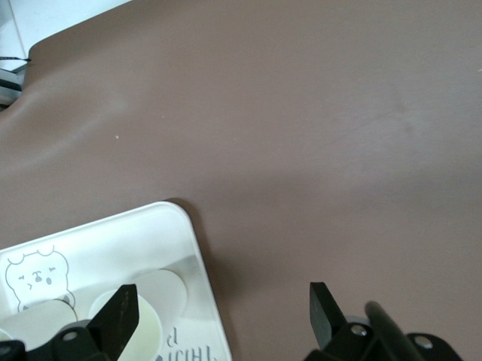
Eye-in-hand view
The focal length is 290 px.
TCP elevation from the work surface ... 6 inches
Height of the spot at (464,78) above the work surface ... 0 inches
